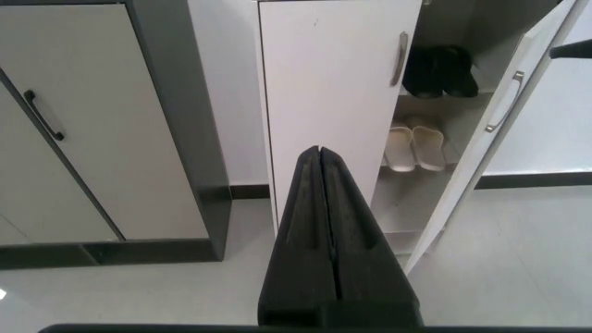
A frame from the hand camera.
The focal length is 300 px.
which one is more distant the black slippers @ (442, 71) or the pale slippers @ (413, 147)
pale slippers
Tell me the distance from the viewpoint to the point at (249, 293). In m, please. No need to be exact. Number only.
1.05
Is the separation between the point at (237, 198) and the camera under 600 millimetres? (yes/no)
No
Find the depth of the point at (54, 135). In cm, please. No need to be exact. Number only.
67
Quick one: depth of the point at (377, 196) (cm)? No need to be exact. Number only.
111
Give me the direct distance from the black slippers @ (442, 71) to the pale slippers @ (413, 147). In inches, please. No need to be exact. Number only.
10
